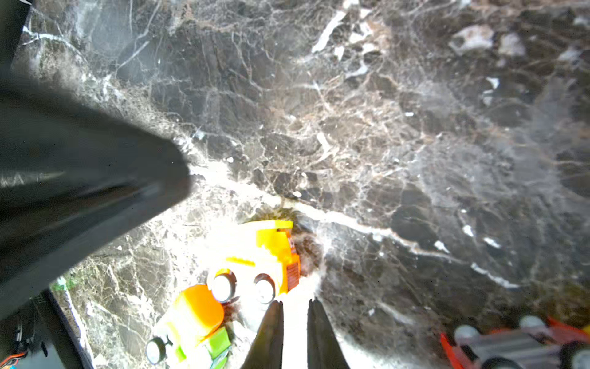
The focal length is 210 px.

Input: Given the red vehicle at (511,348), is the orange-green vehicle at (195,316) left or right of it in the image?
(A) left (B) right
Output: A
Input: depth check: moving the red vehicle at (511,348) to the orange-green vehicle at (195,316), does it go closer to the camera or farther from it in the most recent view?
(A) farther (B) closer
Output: A
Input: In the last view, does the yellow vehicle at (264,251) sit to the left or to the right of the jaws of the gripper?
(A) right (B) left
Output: B
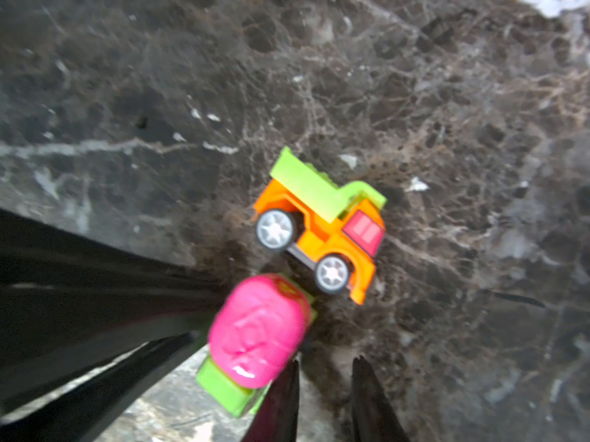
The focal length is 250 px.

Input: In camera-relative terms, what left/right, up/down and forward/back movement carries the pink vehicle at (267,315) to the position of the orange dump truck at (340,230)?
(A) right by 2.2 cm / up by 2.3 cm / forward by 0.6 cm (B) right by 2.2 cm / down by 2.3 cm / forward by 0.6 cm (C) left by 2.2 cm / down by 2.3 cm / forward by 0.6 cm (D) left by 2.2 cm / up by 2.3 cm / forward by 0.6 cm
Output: A
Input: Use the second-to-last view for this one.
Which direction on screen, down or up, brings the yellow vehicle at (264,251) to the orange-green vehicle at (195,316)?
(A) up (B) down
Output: B
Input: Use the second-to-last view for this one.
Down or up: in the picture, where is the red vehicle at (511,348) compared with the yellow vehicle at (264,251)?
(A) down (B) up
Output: A
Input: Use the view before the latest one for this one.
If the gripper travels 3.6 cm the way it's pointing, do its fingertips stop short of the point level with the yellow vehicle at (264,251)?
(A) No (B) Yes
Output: A
